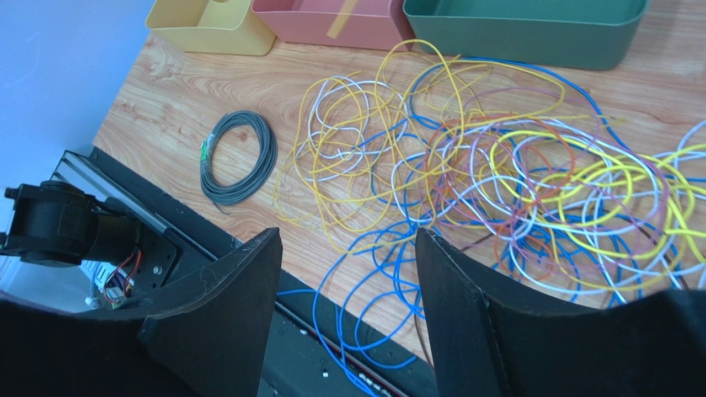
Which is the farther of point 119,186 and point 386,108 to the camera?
point 119,186

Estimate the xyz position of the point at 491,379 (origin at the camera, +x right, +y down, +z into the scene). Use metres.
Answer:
(0.028, 0.036, 0.069)

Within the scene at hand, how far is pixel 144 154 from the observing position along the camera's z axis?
1.795ft

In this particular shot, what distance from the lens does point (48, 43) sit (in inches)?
22.88

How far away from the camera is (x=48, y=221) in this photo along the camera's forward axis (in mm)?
371

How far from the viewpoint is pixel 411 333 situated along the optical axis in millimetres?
303

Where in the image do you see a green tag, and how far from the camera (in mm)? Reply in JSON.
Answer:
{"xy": [204, 151], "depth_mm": 469}

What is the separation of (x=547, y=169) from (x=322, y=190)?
21.2cm

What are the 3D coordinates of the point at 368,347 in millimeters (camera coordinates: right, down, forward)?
(17, 124, 294)

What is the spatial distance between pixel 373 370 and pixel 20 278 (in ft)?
2.163

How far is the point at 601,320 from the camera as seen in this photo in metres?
0.042

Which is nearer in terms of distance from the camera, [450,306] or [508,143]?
[450,306]

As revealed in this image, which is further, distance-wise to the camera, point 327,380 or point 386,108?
point 386,108

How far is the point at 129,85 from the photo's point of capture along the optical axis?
0.622m

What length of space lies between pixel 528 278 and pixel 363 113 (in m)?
0.228

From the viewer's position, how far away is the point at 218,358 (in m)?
0.080

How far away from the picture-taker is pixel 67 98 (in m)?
0.627

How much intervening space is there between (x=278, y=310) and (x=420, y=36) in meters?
0.310
